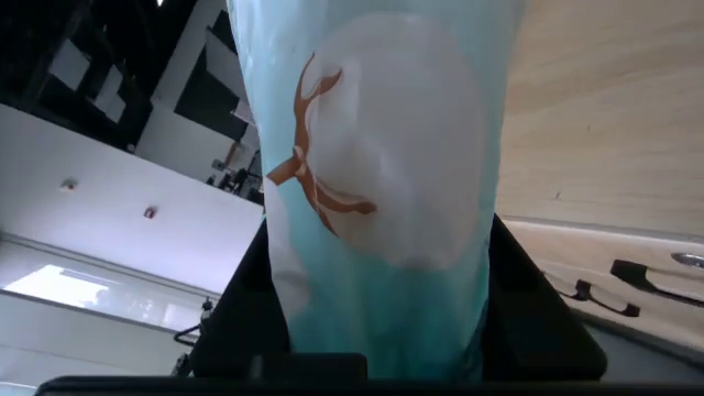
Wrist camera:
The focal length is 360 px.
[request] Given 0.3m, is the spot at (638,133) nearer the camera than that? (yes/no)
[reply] Yes
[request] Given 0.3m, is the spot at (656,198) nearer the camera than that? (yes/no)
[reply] Yes
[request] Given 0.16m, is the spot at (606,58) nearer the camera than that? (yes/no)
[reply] No
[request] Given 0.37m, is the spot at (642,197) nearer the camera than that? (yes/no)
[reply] Yes
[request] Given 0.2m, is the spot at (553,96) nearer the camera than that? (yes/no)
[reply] No
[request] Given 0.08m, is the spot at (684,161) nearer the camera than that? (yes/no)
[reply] No
